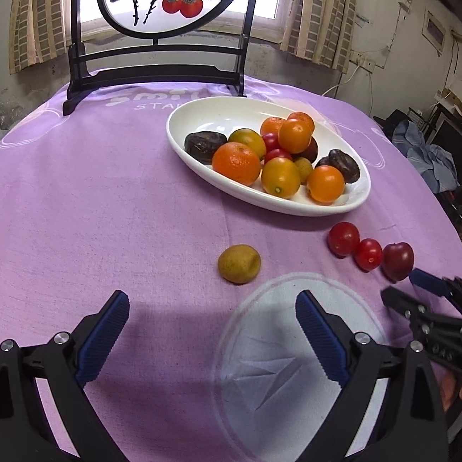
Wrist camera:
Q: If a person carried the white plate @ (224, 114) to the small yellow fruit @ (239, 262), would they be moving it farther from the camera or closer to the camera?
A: closer
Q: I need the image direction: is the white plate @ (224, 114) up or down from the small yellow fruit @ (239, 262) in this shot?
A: up
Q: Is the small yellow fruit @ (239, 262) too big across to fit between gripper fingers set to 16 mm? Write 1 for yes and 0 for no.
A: 1
